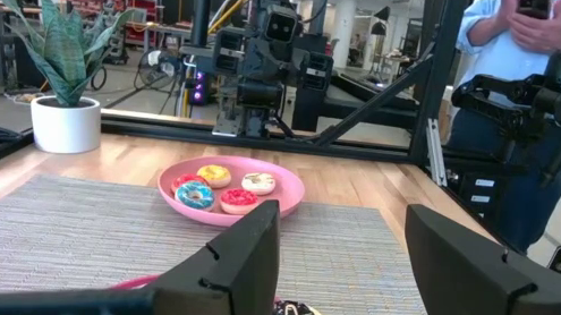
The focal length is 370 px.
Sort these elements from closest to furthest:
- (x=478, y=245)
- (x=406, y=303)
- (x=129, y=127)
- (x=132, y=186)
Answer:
(x=478, y=245), (x=406, y=303), (x=132, y=186), (x=129, y=127)

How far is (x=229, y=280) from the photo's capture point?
0.067m

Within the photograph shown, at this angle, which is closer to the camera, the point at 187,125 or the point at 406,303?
the point at 406,303

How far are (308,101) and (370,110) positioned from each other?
5.52 inches

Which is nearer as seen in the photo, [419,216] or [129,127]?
[419,216]

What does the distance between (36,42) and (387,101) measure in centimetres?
62.4

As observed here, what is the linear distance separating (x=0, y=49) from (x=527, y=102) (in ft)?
14.098

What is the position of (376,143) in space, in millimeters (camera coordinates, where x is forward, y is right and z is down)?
(830, 223, -32)

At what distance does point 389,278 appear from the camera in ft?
1.373

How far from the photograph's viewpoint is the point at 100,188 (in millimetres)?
536

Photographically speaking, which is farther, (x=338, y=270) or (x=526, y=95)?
(x=526, y=95)

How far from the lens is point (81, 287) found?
0.358 meters

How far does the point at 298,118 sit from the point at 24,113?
121.33 inches

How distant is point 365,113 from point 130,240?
0.521m

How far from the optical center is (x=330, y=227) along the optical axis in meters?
0.510

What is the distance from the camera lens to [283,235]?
0.478m

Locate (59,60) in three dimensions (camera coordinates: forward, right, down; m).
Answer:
(0.610, -0.347, -0.153)

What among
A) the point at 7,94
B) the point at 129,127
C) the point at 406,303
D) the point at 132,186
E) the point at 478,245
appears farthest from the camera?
the point at 7,94

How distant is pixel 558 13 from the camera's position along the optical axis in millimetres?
729

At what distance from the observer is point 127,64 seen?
3.946m

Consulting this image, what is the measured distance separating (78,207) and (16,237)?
0.077m

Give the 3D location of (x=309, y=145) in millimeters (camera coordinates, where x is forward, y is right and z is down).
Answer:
(779, 64, -25)

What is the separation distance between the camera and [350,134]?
2.897 ft
